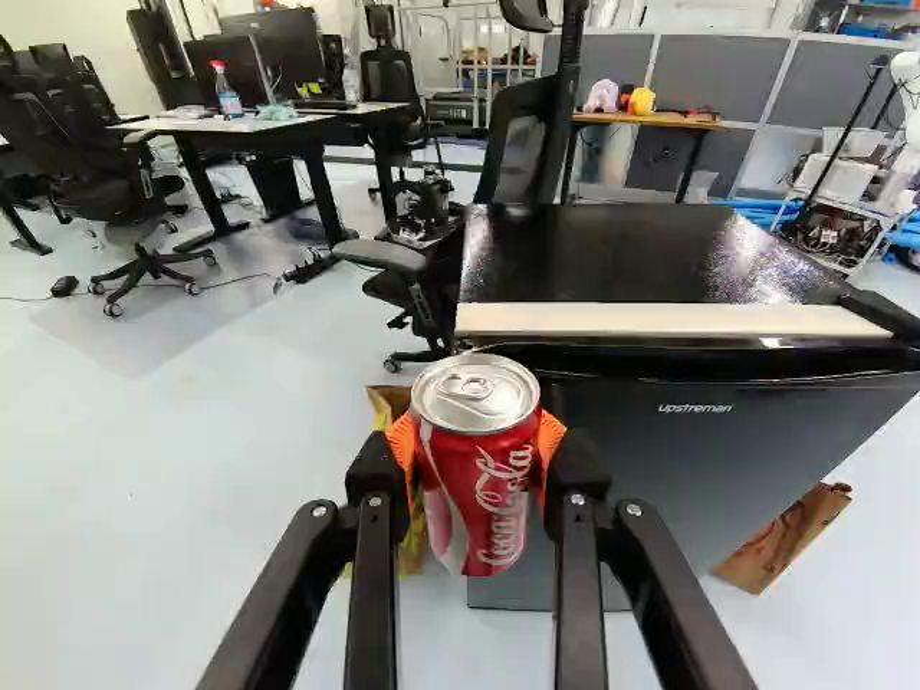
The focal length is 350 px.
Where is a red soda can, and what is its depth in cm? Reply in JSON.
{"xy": [475, 398], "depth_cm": 14.4}
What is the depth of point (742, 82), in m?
2.280
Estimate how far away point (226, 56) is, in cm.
172.0
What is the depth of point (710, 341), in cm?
32.9
